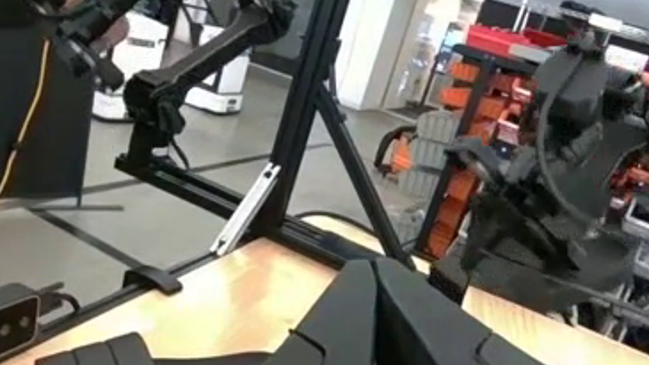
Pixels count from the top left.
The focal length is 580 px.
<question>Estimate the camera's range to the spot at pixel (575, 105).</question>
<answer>Somewhere near 52.8 centimetres.</answer>
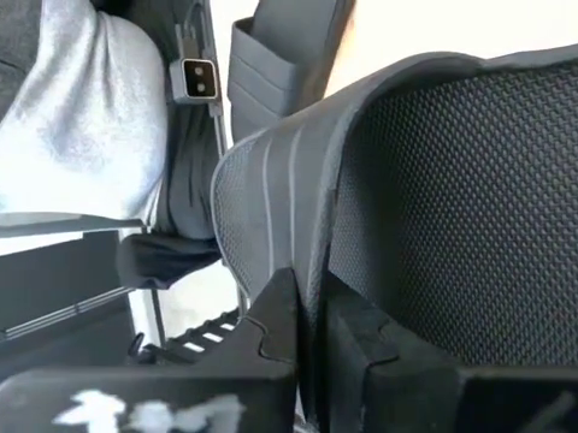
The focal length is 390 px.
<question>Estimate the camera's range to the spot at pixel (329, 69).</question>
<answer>Somewhere near 35.8 centimetres.</answer>
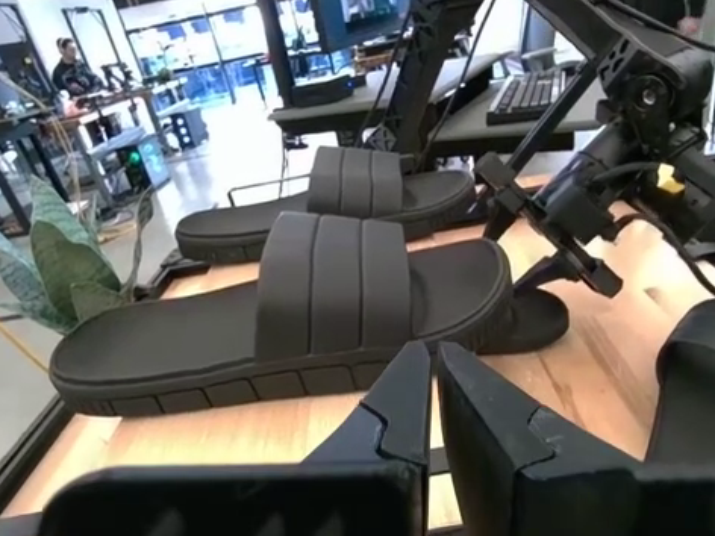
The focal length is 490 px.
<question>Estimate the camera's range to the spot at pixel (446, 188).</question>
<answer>Somewhere near 41.7 centimetres.</answer>
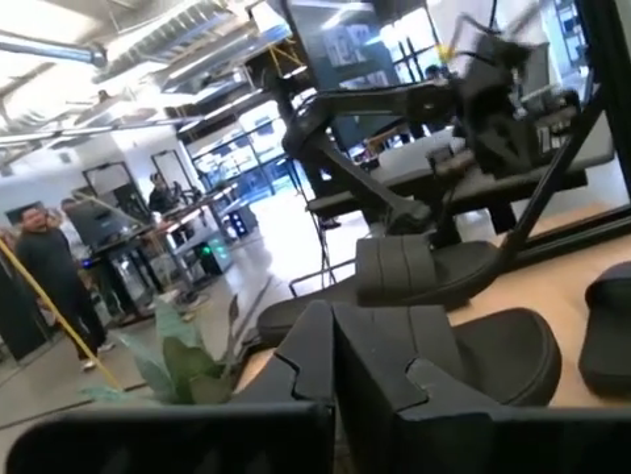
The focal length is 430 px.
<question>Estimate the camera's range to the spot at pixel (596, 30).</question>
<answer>Somewhere near 63.8 centimetres.</answer>
